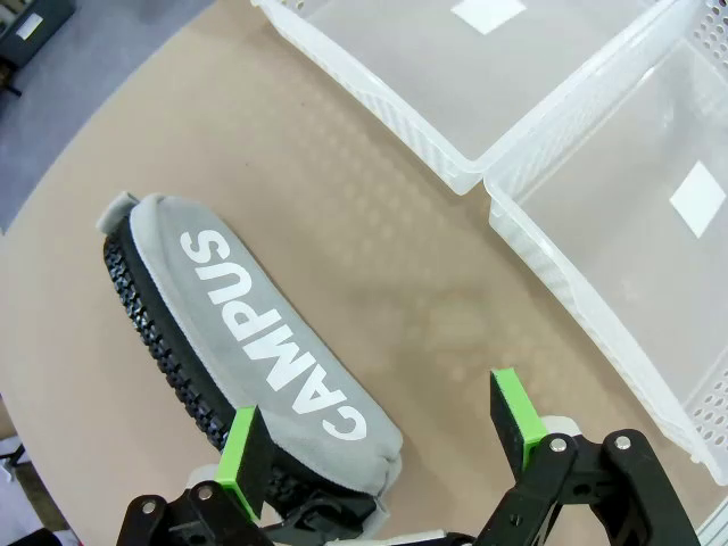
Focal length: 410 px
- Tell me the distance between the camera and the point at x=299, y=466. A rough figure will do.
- Estimated at 157 mm.
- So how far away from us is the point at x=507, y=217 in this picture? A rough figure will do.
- Estimated at 179 mm.
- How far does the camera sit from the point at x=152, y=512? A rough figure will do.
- I'd estimate 88 mm.
